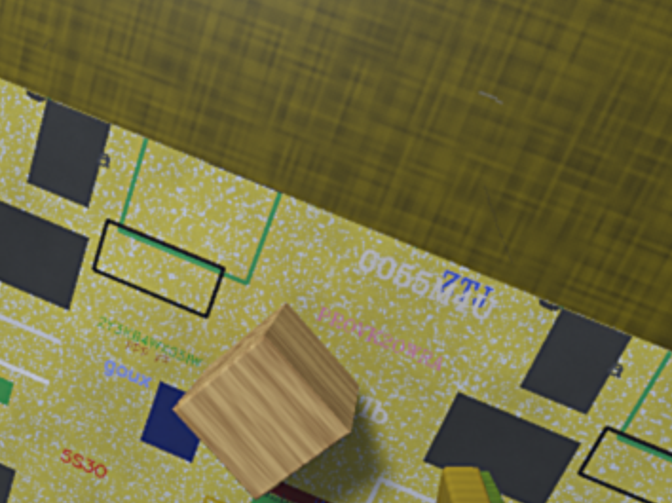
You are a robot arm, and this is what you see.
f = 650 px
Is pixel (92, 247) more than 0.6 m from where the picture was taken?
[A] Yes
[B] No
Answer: B
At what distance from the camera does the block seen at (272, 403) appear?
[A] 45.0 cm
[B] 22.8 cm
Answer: B
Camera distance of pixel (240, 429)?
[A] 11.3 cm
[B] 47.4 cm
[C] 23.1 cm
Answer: C
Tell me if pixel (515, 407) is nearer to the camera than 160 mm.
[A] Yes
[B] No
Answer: B
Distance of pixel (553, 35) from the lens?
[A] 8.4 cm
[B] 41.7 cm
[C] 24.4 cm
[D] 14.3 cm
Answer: C
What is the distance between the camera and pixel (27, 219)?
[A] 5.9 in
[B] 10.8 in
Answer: B
